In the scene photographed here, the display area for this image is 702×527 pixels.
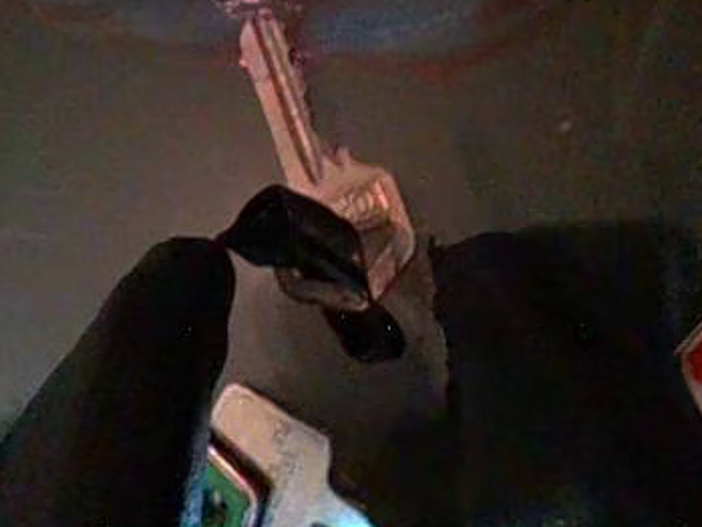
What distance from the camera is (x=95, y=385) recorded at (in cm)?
7.2

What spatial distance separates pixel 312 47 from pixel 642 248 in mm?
63

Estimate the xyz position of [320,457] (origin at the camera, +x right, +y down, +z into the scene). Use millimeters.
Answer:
(-5, 30, 129)

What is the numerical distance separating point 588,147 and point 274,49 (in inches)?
2.07

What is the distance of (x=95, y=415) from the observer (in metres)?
0.069

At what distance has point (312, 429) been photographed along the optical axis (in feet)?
0.428

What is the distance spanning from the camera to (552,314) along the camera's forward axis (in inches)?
3.20

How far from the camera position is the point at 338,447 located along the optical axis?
0.140 metres

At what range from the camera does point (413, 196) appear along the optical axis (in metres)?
0.135

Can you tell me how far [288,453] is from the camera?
129 mm

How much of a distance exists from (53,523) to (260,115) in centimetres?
9.1

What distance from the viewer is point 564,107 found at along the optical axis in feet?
0.425

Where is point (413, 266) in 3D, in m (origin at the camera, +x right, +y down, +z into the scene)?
(0.010, 0.000, 0.135)

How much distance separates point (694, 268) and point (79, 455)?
0.096 m

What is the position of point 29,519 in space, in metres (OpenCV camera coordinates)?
(-0.025, 0.020, 0.062)

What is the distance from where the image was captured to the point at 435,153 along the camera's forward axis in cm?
13.4

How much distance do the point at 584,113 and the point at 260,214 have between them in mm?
54
